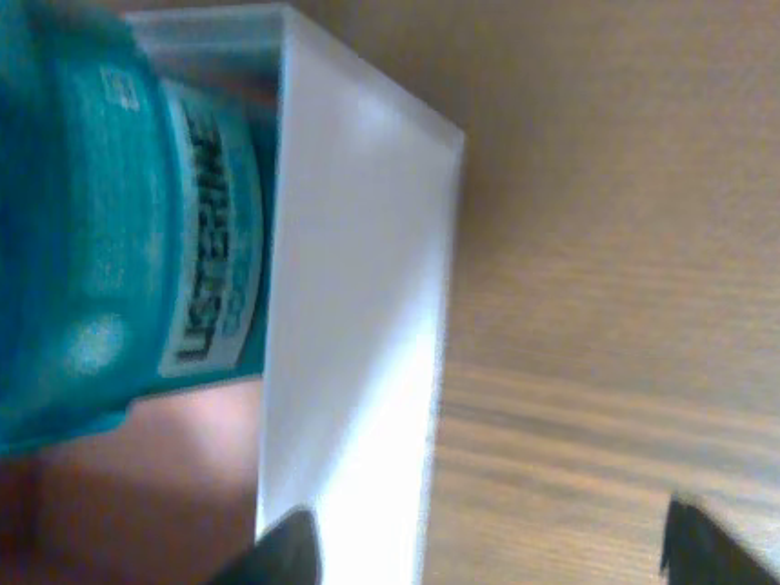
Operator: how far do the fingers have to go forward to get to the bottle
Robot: 1.9cm
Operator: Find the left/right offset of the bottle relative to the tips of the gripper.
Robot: left 6.0cm
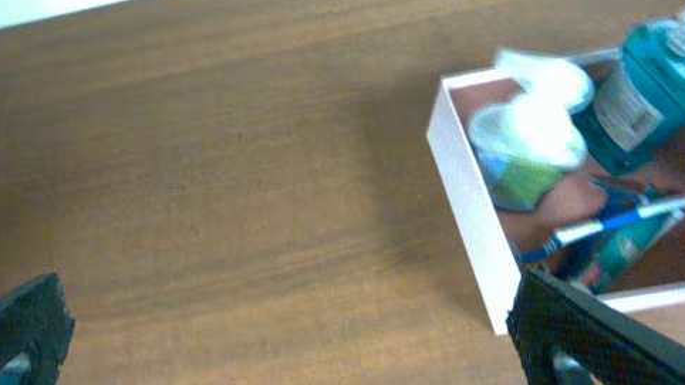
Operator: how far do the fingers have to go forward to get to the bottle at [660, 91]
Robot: 24.5cm
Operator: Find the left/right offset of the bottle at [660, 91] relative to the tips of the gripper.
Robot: right 27.1cm
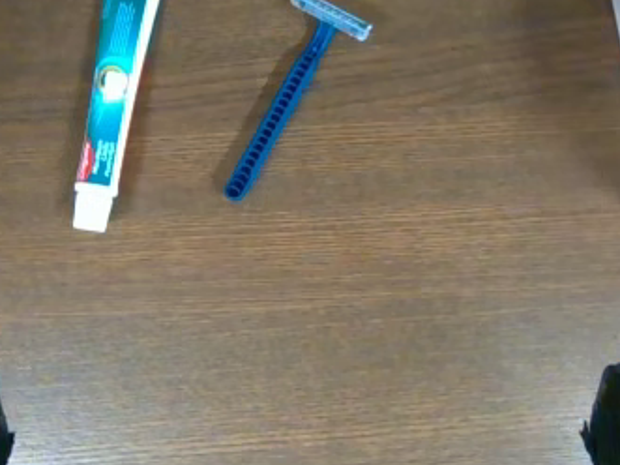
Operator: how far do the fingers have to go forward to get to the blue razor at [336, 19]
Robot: 25.2cm
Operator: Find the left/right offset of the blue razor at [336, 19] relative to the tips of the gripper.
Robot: right 1.8cm
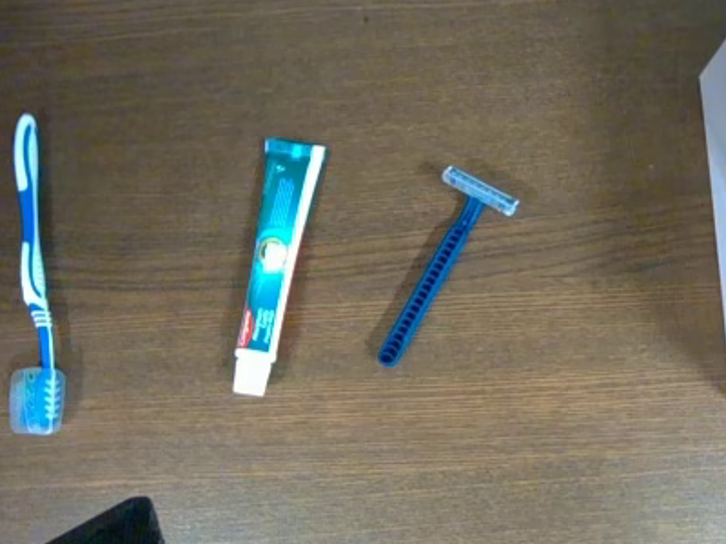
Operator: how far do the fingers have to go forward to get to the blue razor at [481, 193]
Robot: 25.0cm
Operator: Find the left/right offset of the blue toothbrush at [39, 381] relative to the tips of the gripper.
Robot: left 22.7cm
